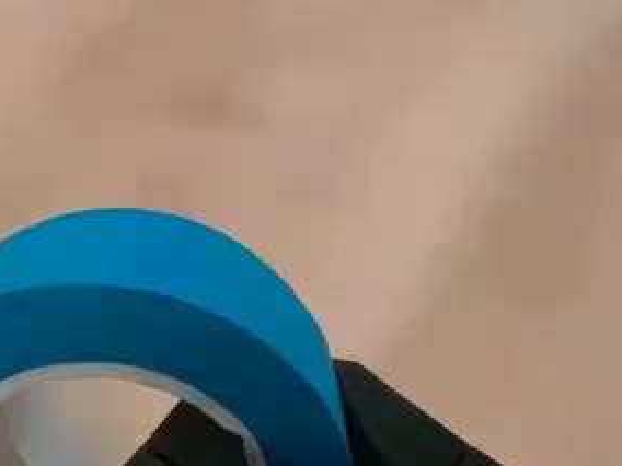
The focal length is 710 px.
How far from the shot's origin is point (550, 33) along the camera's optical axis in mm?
370

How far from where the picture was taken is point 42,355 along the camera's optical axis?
7.2 cm

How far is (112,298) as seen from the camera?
0.230 feet

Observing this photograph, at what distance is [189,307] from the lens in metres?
0.07

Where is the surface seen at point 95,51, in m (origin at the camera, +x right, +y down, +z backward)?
(-0.099, -0.083, -0.317)

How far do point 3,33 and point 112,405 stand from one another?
17.8 centimetres

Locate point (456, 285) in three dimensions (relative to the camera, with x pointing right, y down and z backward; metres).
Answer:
(0.059, 0.022, -0.306)

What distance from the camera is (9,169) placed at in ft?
0.94

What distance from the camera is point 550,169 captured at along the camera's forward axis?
33.8 centimetres

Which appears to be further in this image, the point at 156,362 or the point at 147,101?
the point at 147,101

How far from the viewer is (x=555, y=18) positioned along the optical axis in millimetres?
374

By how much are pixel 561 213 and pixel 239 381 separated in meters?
0.28

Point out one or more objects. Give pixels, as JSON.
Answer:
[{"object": "blue tape roll", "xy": [108, 373]}]

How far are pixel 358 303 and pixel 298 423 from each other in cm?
21.8

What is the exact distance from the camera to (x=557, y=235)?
12.78 inches

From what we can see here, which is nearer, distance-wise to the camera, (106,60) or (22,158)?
(22,158)

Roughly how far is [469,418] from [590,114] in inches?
6.32

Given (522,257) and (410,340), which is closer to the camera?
(410,340)
